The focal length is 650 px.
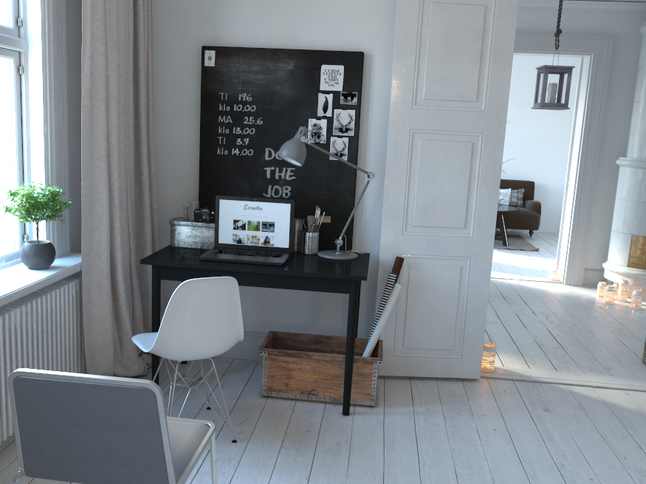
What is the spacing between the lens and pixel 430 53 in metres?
3.64

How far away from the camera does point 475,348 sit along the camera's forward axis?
3.95 m

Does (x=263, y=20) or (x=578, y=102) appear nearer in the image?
(x=263, y=20)

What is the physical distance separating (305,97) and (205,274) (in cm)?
122

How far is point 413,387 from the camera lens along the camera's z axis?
3.84 meters

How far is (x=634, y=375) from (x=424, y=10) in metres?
2.66

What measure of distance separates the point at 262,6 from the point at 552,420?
9.26 feet

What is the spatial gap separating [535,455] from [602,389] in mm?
1128

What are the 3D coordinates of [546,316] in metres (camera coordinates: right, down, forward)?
(1.90, 0.63, 5.60)

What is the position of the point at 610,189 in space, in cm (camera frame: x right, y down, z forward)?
(292, -53, 674)

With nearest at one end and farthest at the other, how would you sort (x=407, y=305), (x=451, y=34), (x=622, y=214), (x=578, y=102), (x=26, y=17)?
1. (x=26, y=17)
2. (x=451, y=34)
3. (x=407, y=305)
4. (x=622, y=214)
5. (x=578, y=102)

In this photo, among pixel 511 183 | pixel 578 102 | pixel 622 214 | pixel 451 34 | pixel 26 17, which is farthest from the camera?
pixel 511 183

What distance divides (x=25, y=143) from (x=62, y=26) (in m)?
0.62

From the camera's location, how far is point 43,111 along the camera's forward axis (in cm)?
313

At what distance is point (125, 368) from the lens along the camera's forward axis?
360 centimetres

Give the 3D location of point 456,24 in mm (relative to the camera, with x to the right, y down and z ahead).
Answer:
(732, -1191, 3623)

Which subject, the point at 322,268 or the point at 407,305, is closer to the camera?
the point at 322,268

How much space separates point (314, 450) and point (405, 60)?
2.12 meters

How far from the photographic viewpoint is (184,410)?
11.0 feet

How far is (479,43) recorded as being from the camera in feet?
12.0

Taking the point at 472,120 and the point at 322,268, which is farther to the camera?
the point at 472,120

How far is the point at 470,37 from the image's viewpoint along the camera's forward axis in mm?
3639

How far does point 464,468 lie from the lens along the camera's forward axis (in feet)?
9.61
